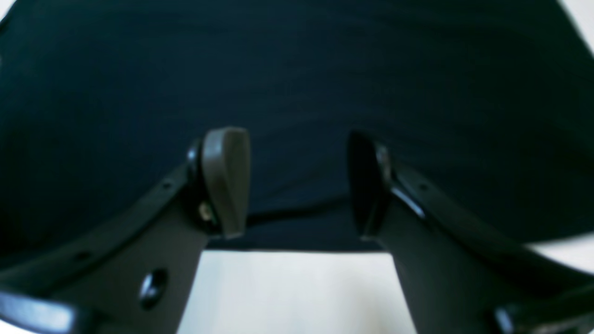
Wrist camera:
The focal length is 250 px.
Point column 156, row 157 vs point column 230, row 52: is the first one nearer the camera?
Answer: yes
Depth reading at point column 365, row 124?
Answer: roughly 9.3 in
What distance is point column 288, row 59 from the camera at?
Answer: roughly 10.4 in
